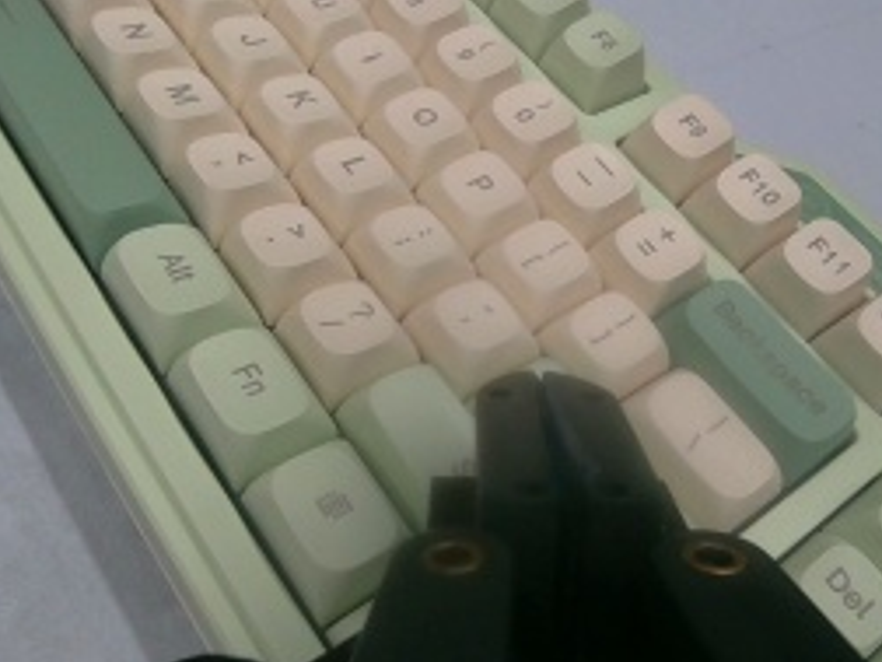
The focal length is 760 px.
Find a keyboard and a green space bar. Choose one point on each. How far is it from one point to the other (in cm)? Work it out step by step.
Keyboard: at (334, 204), depth ≈ 13.3 cm
Green space bar: at (85, 159), depth ≈ 12.7 cm
Offset in the image plane ≈ 4.1 cm
Depth offset = 13.3 - 12.7 = 0.6 cm
Total distance = sqrt(offset in the image plane^2 + depth offset^2) = sqrt(4.1^2 + 0.6^2) = 4.1 cm
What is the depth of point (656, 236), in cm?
13.9
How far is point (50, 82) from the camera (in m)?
0.134
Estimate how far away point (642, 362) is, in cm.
12.7
